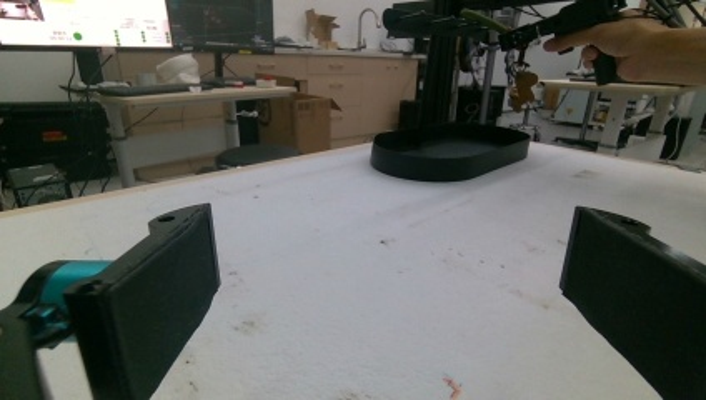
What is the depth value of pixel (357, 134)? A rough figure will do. 3.23 m
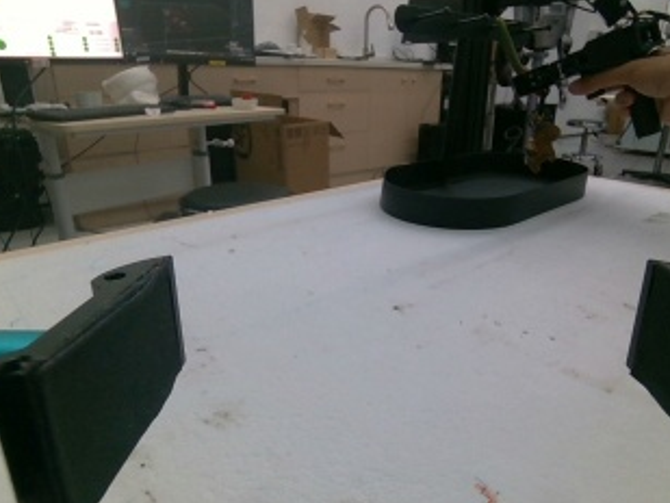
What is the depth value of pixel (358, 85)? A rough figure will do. 3.01 m
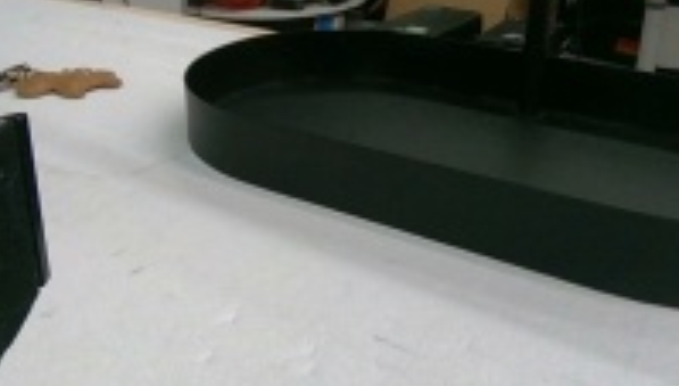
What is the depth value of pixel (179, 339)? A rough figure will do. 0.22 m
